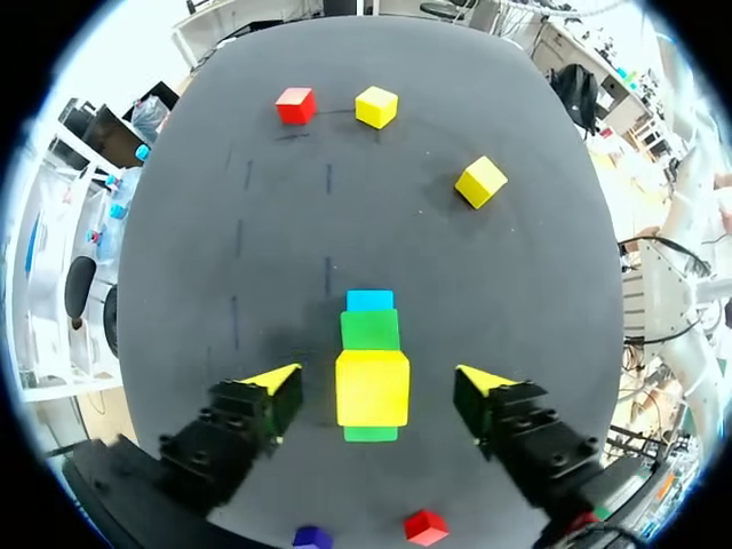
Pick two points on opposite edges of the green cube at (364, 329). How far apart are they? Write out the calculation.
Real size: about 3.0 cm
Endpoints: (341, 329), (398, 329)
Size in pixels = 398 - 341 = 57 px
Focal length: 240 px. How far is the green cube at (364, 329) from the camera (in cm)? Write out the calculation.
Distance from the camera = focal length * real size / size in pixels = 240 * 3.0 / 57 = 12.6 cm
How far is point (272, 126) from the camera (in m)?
0.207
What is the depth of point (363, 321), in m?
0.125
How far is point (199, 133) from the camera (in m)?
0.205
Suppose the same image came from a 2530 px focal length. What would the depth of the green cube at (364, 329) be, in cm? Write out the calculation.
Distance from the camera = focal length * real size / size in pixels = 2530 * 3.0 / 57 = 133.2 cm
